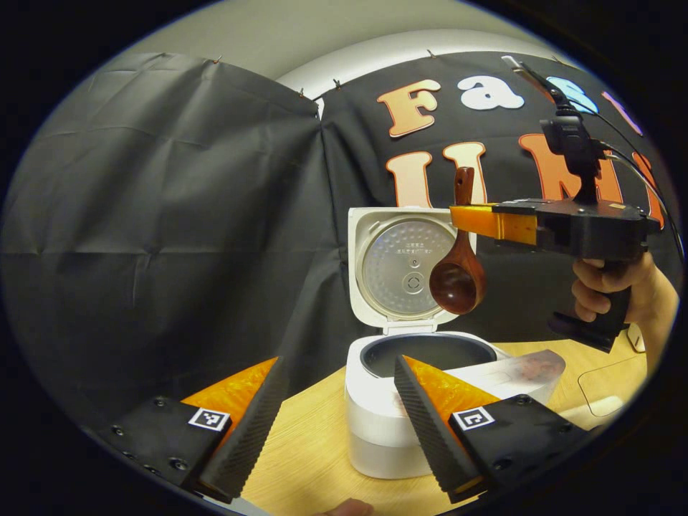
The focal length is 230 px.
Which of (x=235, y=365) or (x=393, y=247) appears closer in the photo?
(x=393, y=247)

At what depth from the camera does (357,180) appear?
907mm

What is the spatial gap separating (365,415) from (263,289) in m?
0.605

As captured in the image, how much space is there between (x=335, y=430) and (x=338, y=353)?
547 mm

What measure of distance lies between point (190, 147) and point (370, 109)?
0.745m

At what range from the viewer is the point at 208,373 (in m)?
0.499

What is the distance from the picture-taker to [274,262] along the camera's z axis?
720 millimetres

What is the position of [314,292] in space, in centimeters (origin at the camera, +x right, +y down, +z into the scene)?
(-10.1, 13.7, 78.3)

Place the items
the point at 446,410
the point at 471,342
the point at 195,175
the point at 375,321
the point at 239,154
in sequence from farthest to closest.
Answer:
the point at 239,154
the point at 195,175
the point at 375,321
the point at 471,342
the point at 446,410

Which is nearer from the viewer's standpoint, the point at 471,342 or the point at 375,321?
the point at 471,342

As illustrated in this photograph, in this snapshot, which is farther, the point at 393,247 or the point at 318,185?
the point at 318,185

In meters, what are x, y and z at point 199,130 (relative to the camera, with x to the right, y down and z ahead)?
(-0.470, -0.482, 0.531)

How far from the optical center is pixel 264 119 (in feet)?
2.430

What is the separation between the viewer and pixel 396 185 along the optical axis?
738 millimetres

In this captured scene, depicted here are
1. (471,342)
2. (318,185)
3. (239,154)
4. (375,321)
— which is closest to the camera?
(471,342)

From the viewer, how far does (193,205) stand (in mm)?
525

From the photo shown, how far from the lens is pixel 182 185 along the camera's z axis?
500 mm

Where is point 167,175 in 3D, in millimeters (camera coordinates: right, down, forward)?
(-492, -264, 463)

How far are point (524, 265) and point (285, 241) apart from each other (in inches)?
29.94

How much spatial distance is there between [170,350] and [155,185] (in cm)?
51.1

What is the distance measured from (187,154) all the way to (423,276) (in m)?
0.742

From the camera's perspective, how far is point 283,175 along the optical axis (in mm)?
791

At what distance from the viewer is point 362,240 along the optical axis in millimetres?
402
